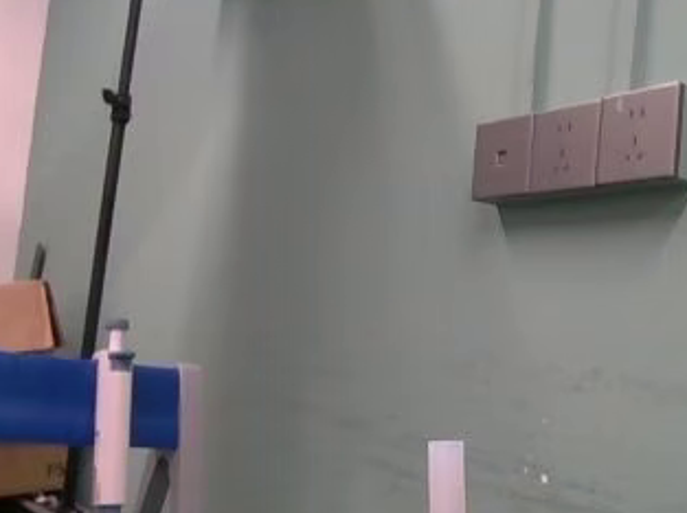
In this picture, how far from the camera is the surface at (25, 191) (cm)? 255.9 centimeters.
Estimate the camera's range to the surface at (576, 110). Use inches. 33.2 inches.
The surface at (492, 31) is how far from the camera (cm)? 100.6 centimeters.
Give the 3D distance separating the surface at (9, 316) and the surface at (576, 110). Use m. 1.356 meters.
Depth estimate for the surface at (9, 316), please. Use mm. 1810 millimeters.
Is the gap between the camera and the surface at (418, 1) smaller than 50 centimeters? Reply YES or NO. NO.
